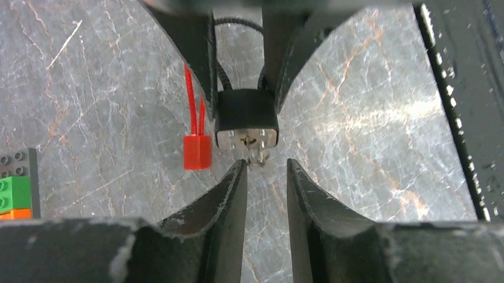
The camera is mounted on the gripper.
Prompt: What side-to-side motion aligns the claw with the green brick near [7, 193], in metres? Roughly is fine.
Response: Left 0.25 m

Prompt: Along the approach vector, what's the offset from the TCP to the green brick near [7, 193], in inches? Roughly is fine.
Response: Roughly 2 in

